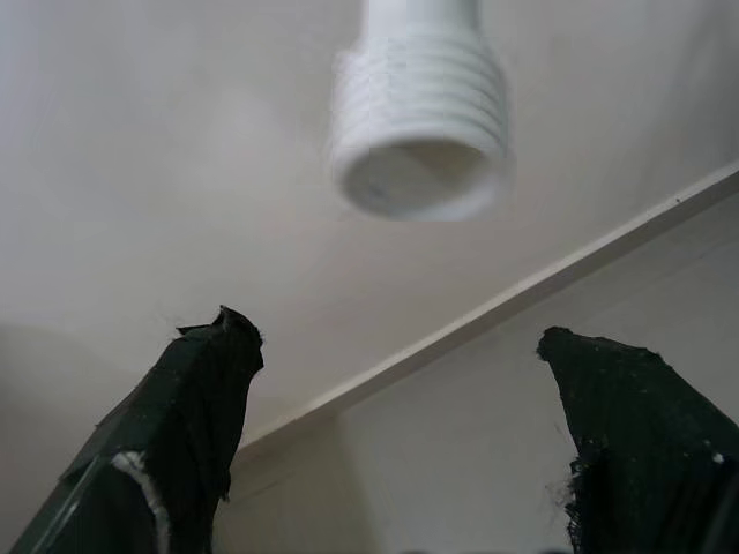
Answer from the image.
Question: Now determine: the spot at pixel (x=696, y=271) or the spot at pixel (x=644, y=534), which is farther from the camera?
Answer: spot at pixel (x=696, y=271)

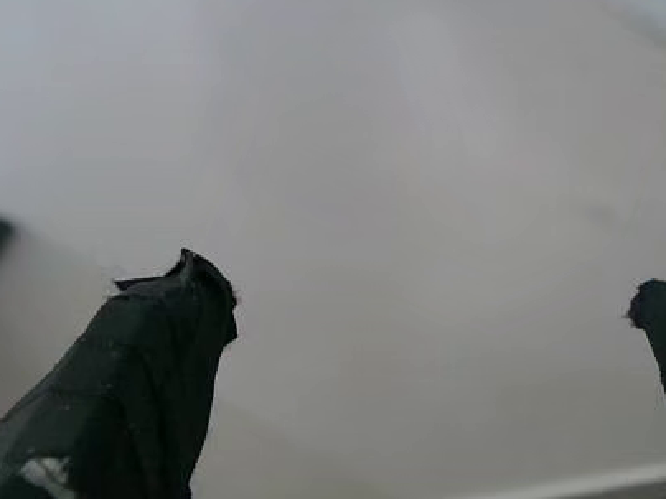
Question: Now determine: the spot at pixel (x=149, y=419) or the spot at pixel (x=289, y=53), which is farther from the camera?
Answer: spot at pixel (x=289, y=53)

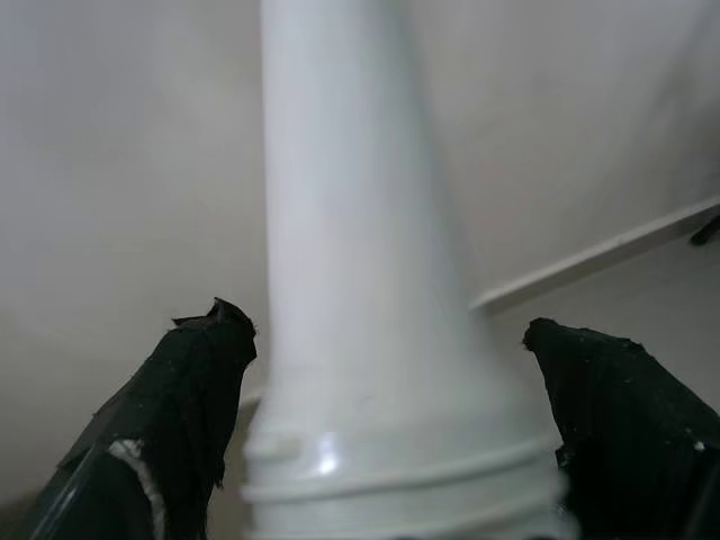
Question: Now determine: the spot at pixel (x=515, y=443) or the spot at pixel (x=552, y=250), which is farther from the camera?
Answer: spot at pixel (x=552, y=250)

